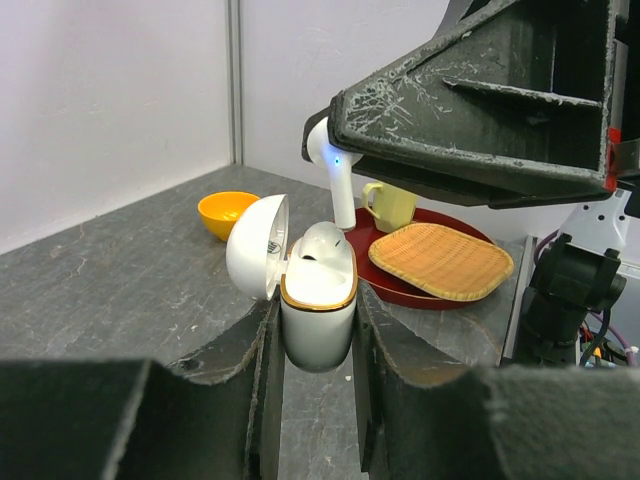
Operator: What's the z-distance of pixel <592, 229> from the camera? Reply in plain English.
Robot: It's about 42.9 centimetres away.
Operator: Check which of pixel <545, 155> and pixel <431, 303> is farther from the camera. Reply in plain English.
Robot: I'd go with pixel <431, 303>.
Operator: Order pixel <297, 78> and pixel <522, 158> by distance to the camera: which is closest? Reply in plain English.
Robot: The closer one is pixel <522, 158>.
